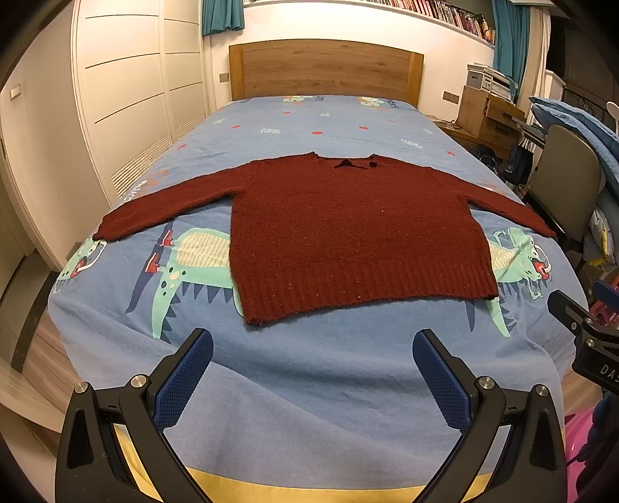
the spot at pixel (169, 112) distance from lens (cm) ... 108.9
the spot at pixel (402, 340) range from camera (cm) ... 27.3
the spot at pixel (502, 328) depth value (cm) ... 28.3
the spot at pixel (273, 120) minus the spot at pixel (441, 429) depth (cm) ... 72.8
